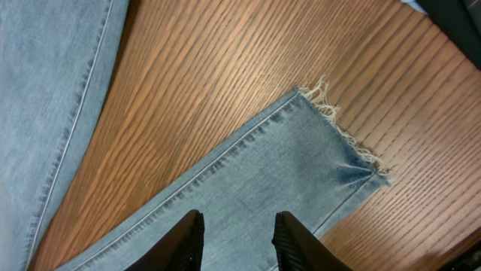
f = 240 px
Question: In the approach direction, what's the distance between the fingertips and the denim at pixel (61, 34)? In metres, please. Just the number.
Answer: 0.223

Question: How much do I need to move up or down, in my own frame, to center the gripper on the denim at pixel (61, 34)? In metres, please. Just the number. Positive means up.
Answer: 0.061

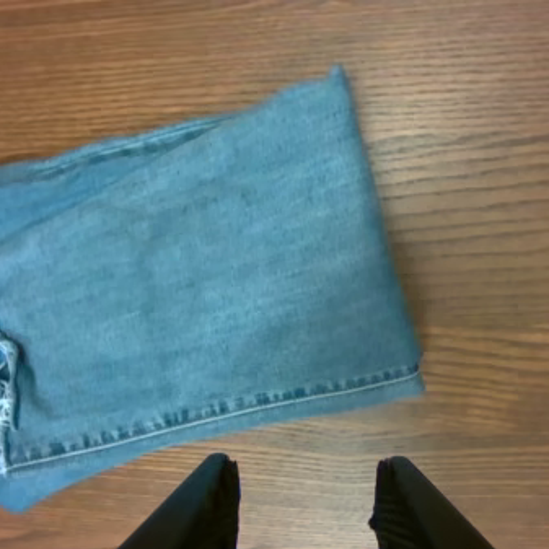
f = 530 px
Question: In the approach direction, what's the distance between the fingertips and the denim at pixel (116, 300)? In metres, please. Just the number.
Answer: 0.242

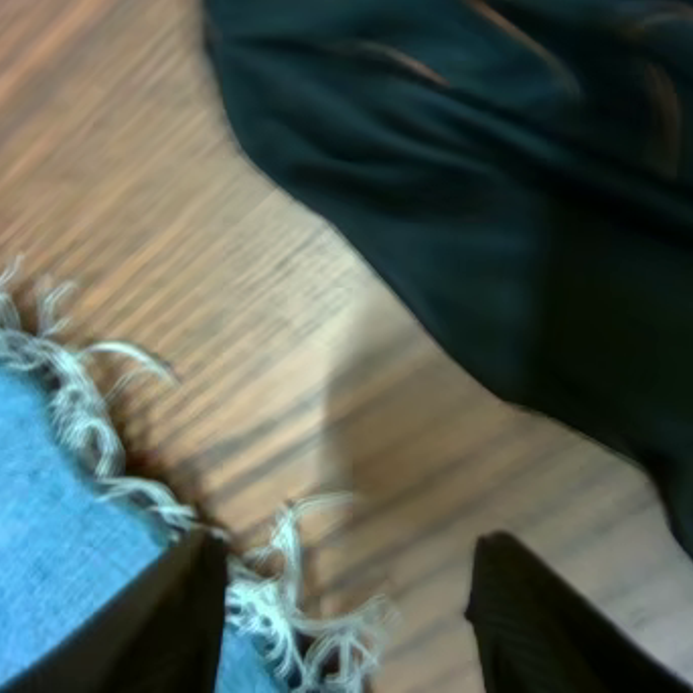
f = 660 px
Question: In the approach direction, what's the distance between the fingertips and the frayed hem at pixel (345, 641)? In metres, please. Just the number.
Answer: 0.029

